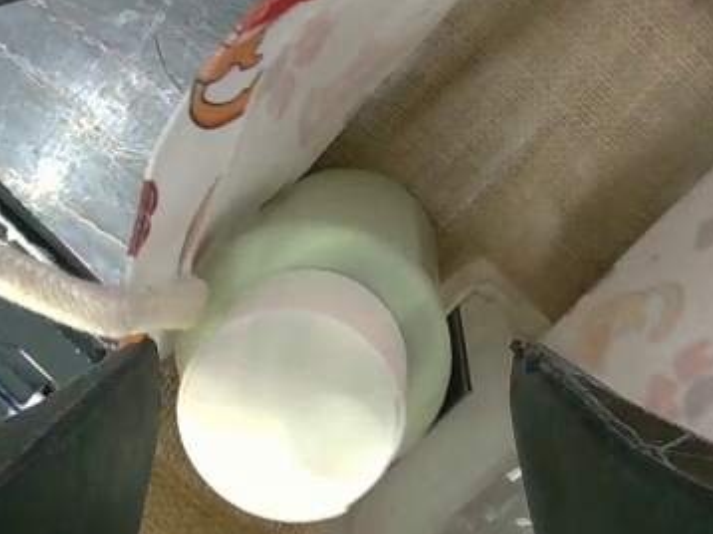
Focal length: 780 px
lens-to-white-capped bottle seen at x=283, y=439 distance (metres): 0.159
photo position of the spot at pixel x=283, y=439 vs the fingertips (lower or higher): lower
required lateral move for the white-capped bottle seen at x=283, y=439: left
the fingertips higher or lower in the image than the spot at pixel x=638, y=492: higher
